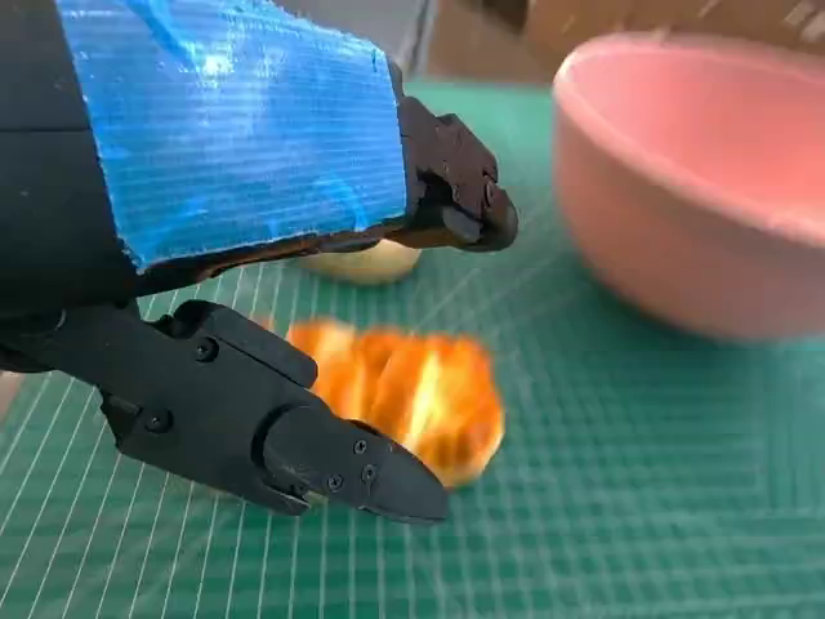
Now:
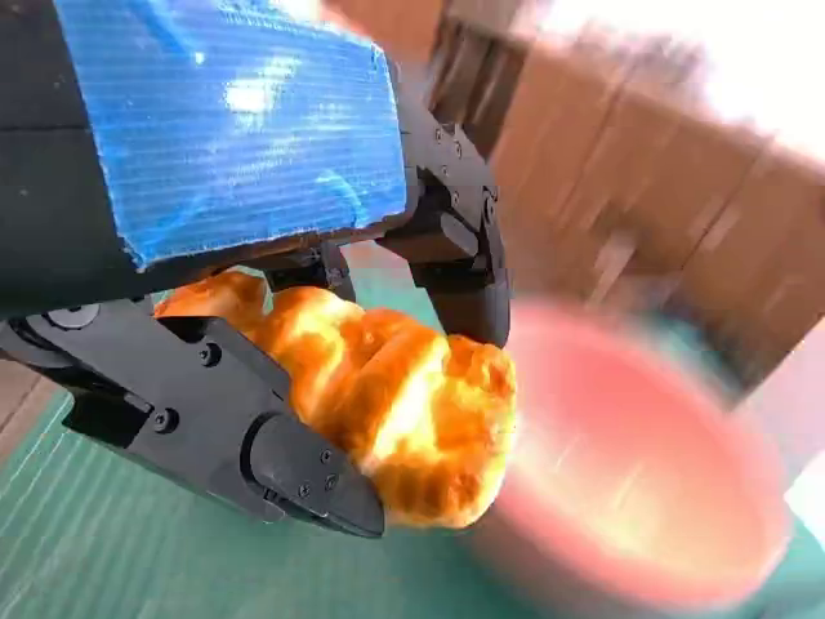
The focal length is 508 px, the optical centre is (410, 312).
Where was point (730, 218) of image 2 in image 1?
out of view
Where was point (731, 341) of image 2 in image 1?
out of view
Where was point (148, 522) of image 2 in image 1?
[263, 285]
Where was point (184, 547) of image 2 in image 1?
[305, 304]
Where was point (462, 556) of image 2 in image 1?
[608, 298]
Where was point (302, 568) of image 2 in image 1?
[434, 315]
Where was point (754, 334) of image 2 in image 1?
out of view
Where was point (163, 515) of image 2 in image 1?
[275, 279]
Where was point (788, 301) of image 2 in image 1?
out of view
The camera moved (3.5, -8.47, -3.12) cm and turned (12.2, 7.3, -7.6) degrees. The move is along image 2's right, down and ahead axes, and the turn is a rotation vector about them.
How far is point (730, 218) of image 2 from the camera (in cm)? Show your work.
Same point in image 1: out of view, so can't triangulate
Depth ~ 158.3 cm
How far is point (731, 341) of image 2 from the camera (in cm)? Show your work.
Same point in image 1: out of view, so can't triangulate
Depth ~ 158.0 cm
